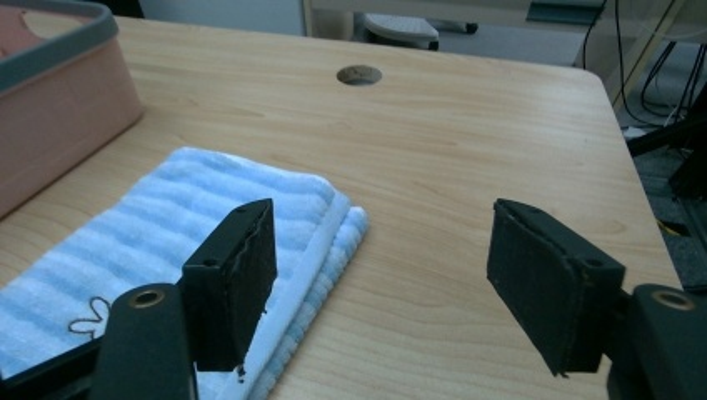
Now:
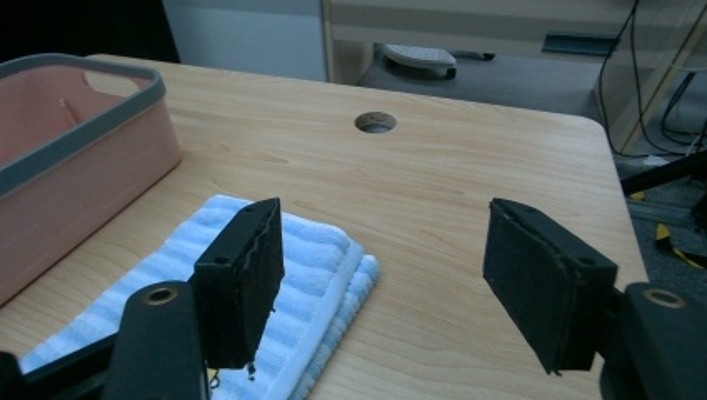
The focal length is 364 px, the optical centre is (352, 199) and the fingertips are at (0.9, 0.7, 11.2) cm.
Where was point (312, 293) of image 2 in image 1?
[292, 248]
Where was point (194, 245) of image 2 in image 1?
[155, 201]
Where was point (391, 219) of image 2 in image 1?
[379, 171]
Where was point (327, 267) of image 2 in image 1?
[309, 219]
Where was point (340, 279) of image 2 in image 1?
[325, 231]
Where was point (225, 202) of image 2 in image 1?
[192, 154]
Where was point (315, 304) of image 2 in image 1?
[296, 259]
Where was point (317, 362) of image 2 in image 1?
[300, 323]
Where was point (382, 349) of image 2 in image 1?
[374, 307]
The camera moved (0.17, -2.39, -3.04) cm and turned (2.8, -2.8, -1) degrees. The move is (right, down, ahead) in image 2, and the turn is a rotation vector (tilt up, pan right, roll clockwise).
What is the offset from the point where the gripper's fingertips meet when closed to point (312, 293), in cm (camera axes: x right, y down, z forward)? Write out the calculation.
Match in image 1: (292, 248)
Lens distortion: small
Corrected for the turn = (292, 248) rotated by (-2.8, 2.8, 1) degrees = (309, 265)
Disparity in y = 265 - 293 = -28 px
Pixels from centre = 265 - 199 = 66 px
Depth = (focal length * move down - pixels from centre * move ahead) / disparity = (364 * (-2.39) - 66 * (-3.04)) / (-28) = (-869.96 - (-200.64)) / (-28) = -669.32 / (-28) = 23.9 cm
Right of the camera = (x - centre x) * depth / focal length = (312 - 352) * 23.9 / 364 = -2.6 cm
Down from the camera = (y - centre y) * depth / focal length = (293 - 199) * 23.9 / 364 = 6.2 cm
From the fingertips = (right, down, depth) - fingertips = (-2.6, 6.2, 23.9) - (0.9, 0.7, 11.2) = (-3.5, 5.5, 12.7) cm
Between the fingers? no
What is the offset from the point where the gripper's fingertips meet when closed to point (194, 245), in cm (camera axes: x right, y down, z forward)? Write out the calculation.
Match in image 1: (155, 201)
Lens distortion: small
Corrected for the turn = (155, 201) rotated by (-2.8, 2.8, 1) degrees = (177, 215)
Disparity in y = 215 - 245 = -30 px
Pixels from centre = 215 - 199 = 16 px
Depth = (focal length * move down - pixels from centre * move ahead) / disparity = (364 * (-2.39) - 16 * (-3.04)) / (-30) = (-869.96 - (-48.64)) / (-30) = -821.32 / (-30) = 27.4 cm
Right of the camera = (x - centre x) * depth / focal length = (194 - 352) * 27.4 / 364 = -11.9 cm
Down from the camera = (y - centre y) * depth / focal length = (245 - 199) * 27.4 / 364 = 3.5 cm
From the fingertips = (right, down, depth) - fingertips = (-11.9, 3.5, 27.4) - (0.9, 0.7, 11.2) = (-12.8, 2.8, 16.2) cm
Between the fingers? no
